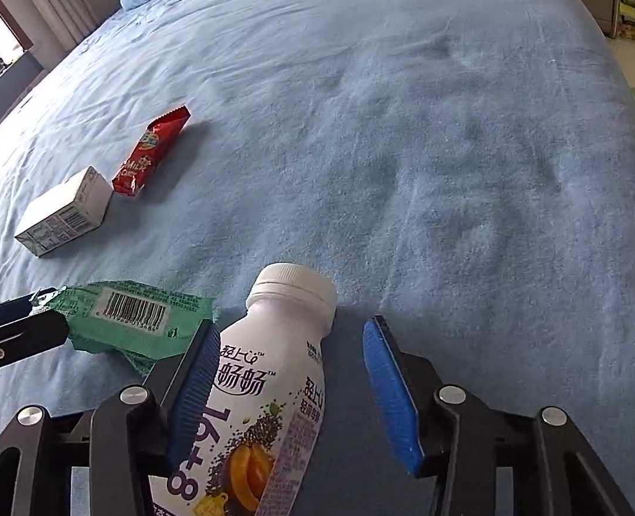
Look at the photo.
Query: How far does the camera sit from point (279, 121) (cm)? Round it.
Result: about 27 cm
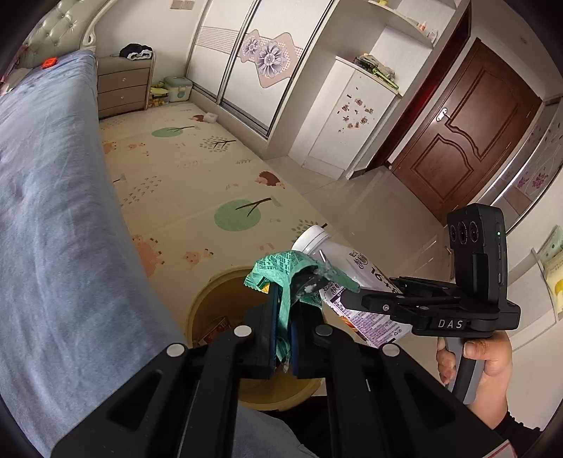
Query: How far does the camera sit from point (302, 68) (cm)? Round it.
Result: about 81 cm
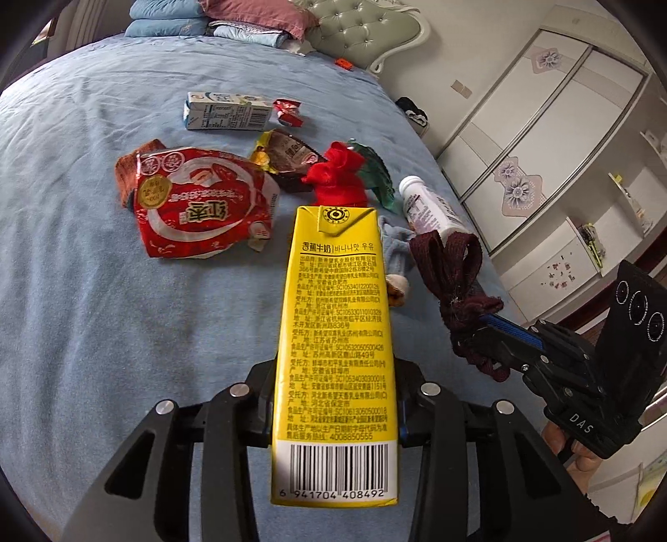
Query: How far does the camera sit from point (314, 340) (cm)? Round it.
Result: about 8 cm
